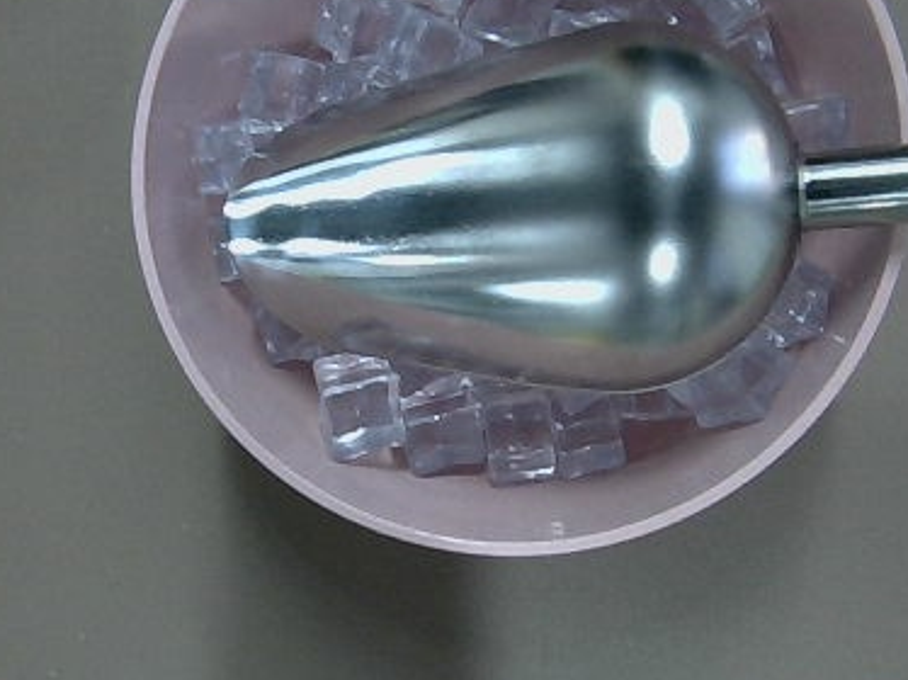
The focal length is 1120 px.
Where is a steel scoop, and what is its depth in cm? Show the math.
Location: (571, 210)
Edges: (669, 30), (761, 314)
Apparent size = √((761 − 669)² + (314 − 30)²) = 299 px
Real size ≈ 7.3 cm
Distance from the camera = focal length × real size ÷ apparent size = 1120 × 7.3 ÷ 299 = 27.3 cm
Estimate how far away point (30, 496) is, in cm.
39.9
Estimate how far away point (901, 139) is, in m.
0.276
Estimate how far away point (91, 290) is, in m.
0.399
